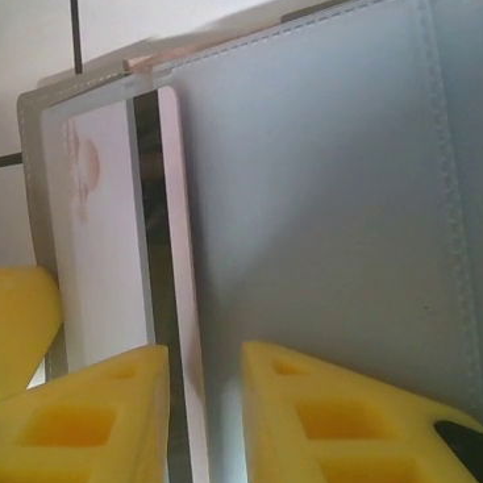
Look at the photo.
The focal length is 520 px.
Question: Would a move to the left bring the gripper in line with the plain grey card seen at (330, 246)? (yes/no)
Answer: No.

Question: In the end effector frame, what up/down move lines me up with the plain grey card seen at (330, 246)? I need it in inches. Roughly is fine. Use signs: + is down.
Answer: -1

